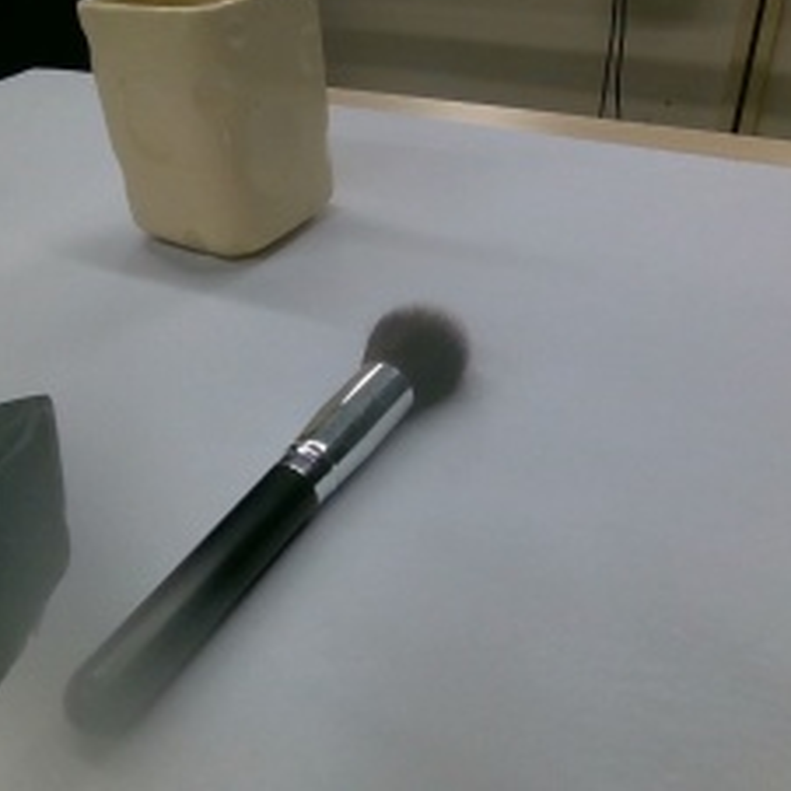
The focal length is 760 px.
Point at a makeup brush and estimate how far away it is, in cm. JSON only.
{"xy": [407, 376], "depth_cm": 24.5}
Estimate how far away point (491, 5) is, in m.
1.492
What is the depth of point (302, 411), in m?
0.258
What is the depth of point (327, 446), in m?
0.219
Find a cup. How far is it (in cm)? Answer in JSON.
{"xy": [201, 36], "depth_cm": 28.6}
